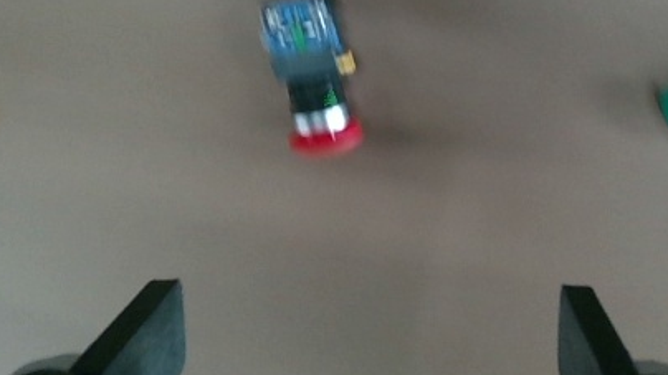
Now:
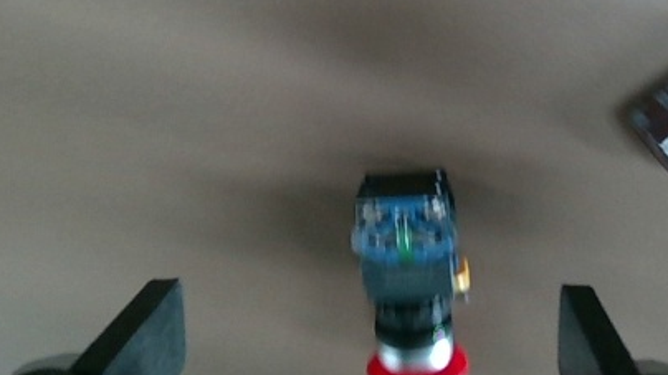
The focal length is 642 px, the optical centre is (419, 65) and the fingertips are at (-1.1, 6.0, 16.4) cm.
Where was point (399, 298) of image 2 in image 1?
[300, 79]
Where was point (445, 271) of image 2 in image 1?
[330, 53]
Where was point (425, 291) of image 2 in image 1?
[318, 71]
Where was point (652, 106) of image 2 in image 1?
out of view
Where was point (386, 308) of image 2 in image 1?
[293, 89]
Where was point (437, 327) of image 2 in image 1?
[330, 97]
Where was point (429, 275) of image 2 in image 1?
[319, 58]
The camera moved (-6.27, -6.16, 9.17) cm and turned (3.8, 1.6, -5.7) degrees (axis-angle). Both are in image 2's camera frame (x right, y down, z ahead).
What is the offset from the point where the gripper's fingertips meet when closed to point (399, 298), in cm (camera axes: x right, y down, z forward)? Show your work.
In image 1: (300, 79)
Lens distortion: small
With the camera's turn undone = (300, 79) rotated by (-3.8, -1.6, 5.7) degrees = (278, 109)
Parallax in y = 109 - 298 = -189 px
Pixels from centre = 109 - 65 = 44 px
Depth = (focal length · move down - pixels from centre · move ahead) / parallax = (642 · (-6.16) - 44 · 9.17) / (-189) = (-3954.72 - 403.48) / (-189) = -4358.2 / (-189) = 23.1 cm
Right of the camera = (x - centre x) · depth / focal length = (399 - 419) · 23.1 / 642 = -0.7 cm
Down from the camera = (y - centre y) · depth / focal length = (298 - 65) · 23.1 / 642 = 8.4 cm
Offset = (right, down, depth) - fingertips = (-0.7, 8.4, 23.1) - (-1.1, 6.0, 16.4) = (0.4, 2.4, 6.7) cm
If I closed now, would that point be between the fingertips? no
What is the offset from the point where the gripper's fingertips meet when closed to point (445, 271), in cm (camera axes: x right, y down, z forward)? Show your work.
In image 1: (330, 53)
Lens distortion: small
With the camera's turn undone = (330, 53) rotated by (-3.8, -1.6, 5.7) degrees = (311, 86)
Parallax in y = 86 - 271 = -185 px
Pixels from centre = 86 - 65 = 21 px
Depth = (focal length · move down - pixels from centre · move ahead) / parallax = (642 · (-6.16) - 21 · 9.17) / (-185) = (-3954.72 - 192.57) / (-185) = -4147.29 / (-185) = 22.4 cm
Right of the camera = (x - centre x) · depth / focal length = (445 - 419) · 22.4 / 642 = 0.9 cm
Down from the camera = (y - centre y) · depth / focal length = (271 - 65) · 22.4 / 642 = 7.2 cm
Offset = (right, down, depth) - fingertips = (0.9, 7.2, 22.4) - (-1.1, 6.0, 16.4) = (2.0, 1.2, 6.0) cm
If I closed now, would that point be between the fingertips? no
